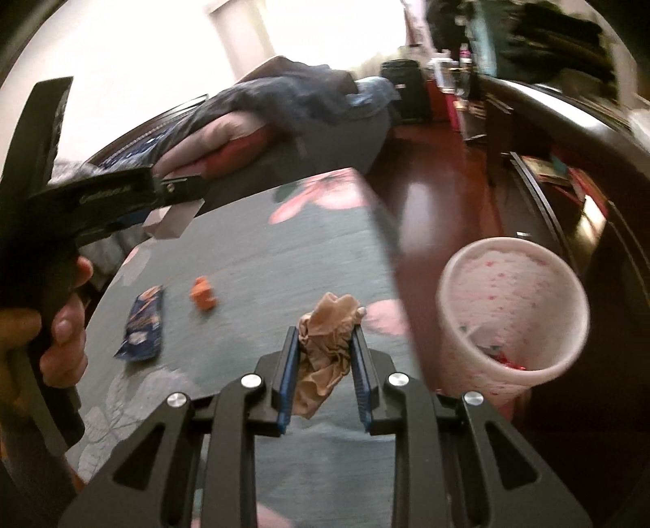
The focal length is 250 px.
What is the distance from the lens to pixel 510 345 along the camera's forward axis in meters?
0.390

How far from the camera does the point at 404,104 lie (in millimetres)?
2098

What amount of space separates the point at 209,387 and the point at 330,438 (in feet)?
0.377

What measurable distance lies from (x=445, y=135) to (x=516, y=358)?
2147mm

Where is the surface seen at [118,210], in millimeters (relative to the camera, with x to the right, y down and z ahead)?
(-94, -27, 82)

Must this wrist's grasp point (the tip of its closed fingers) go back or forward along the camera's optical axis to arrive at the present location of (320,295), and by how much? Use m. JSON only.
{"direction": "forward", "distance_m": 0.093}

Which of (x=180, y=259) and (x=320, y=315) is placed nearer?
(x=320, y=315)

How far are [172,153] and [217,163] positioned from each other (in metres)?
0.251

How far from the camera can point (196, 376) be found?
193mm

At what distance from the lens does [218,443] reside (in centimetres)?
4.8

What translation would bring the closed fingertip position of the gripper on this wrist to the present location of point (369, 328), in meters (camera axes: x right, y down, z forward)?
(0.031, 0.008, 0.055)

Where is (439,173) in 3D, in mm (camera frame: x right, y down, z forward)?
(720, -609, 1387)

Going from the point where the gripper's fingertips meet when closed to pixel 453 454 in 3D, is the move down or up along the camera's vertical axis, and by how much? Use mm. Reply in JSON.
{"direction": "down", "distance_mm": 21}

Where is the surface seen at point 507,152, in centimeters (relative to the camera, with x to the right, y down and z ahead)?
(67.5, -43.8, 67.0)

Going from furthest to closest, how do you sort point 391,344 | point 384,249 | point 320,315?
point 384,249 > point 391,344 > point 320,315

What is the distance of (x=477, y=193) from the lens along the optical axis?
1142 millimetres

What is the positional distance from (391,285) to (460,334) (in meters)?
0.108

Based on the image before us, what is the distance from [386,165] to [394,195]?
451 millimetres

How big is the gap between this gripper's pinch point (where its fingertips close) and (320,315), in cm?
2.3

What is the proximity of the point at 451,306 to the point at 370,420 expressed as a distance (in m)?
0.242

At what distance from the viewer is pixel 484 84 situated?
738mm

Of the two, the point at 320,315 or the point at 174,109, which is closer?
the point at 320,315

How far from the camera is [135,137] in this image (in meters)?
1.631

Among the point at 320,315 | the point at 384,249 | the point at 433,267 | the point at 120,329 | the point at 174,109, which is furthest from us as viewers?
the point at 174,109

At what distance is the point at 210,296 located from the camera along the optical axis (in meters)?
0.248

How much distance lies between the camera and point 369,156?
4.090 feet
